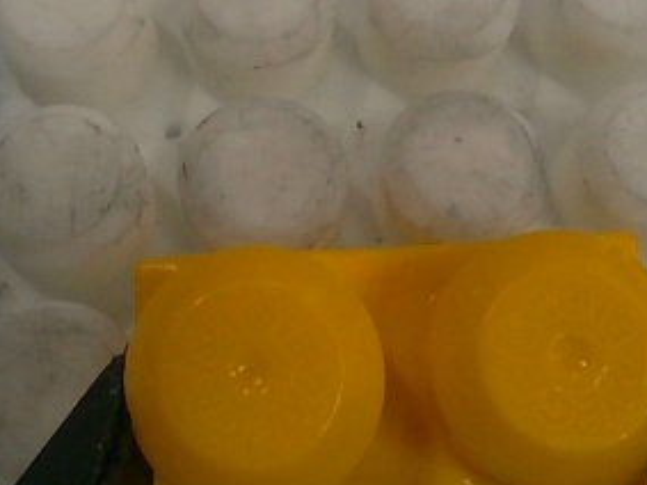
The depth of the yellow block at <408, 374> is 9.9 cm.
From the viewpoint of this photo, the surface at <353, 321> is 8.8 cm away.
The real-world distance between the yellow block at <408, 374> and the surface at <401, 117> is approximately 5.0 cm.
Along the camera's viewing axis, the surface at <280, 133> is 13.3 cm out.
Of the surface at <401, 117> and the surface at <387, 476>, the one sitting further away is the surface at <401, 117>.
The distance separating the surface at <85, 67> and the surface at <387, 476> is roughly 8.0 cm.
The picture puts the surface at <85, 67> at a depth of 14.1 cm.
